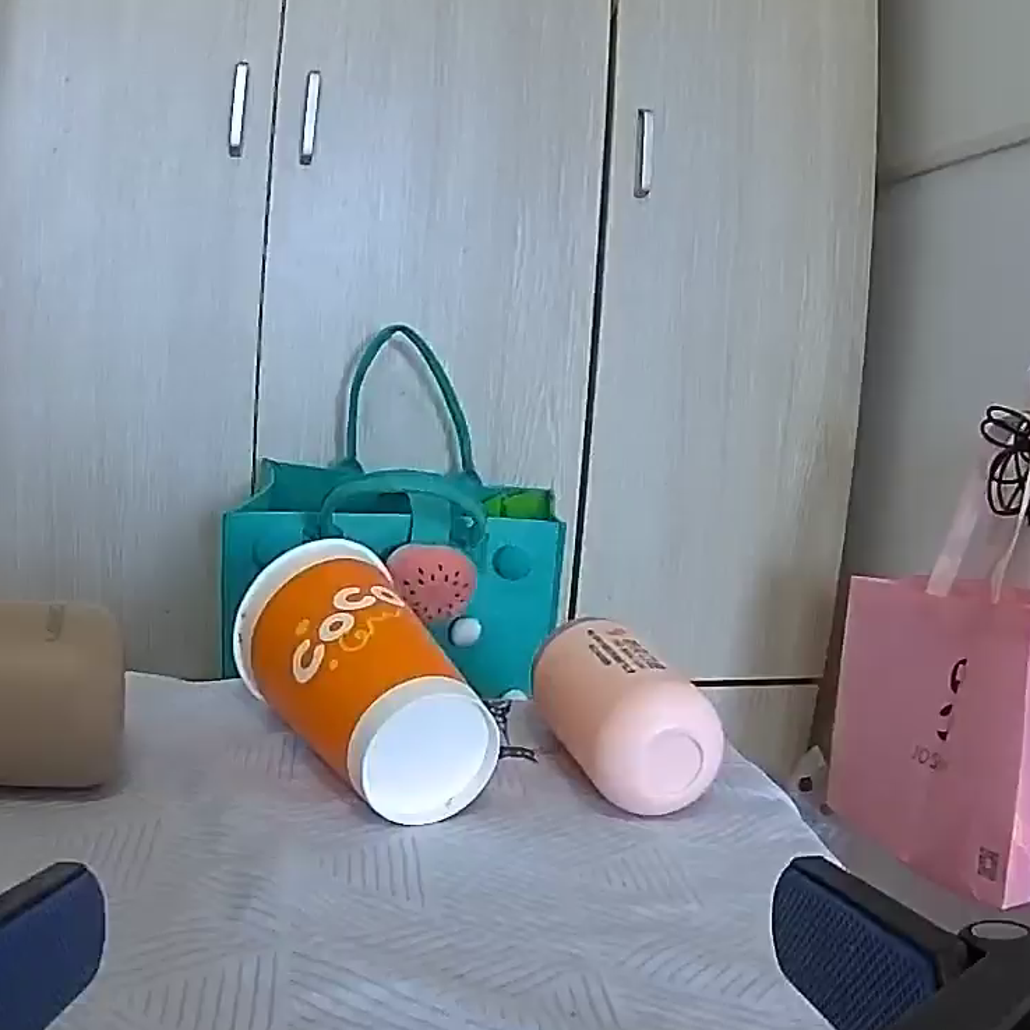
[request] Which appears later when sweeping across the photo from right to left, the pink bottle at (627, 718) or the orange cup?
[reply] the orange cup
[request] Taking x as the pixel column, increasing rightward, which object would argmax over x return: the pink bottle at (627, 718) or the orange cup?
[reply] the pink bottle
